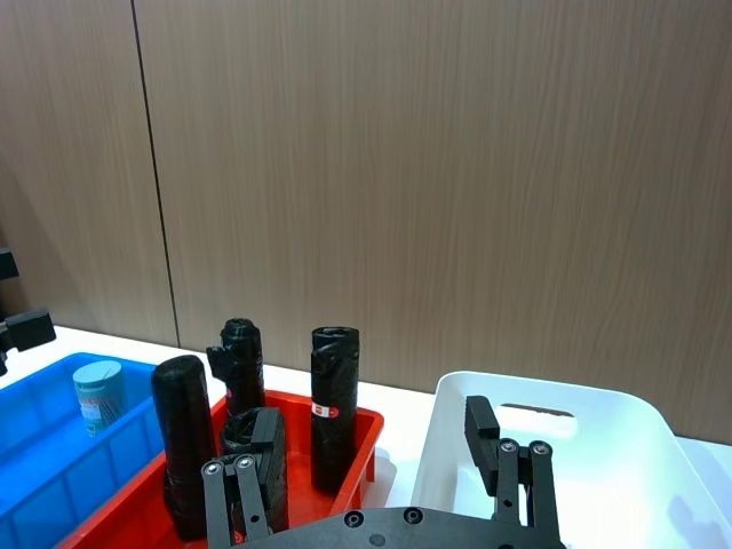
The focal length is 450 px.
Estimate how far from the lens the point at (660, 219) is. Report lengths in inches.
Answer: 18.7in
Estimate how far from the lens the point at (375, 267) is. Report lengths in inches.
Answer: 23.5in
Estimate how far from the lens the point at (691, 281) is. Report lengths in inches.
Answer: 19.0in
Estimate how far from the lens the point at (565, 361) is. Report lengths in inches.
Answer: 21.8in
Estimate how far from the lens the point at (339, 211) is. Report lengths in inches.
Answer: 23.2in
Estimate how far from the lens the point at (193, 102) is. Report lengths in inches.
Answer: 23.9in
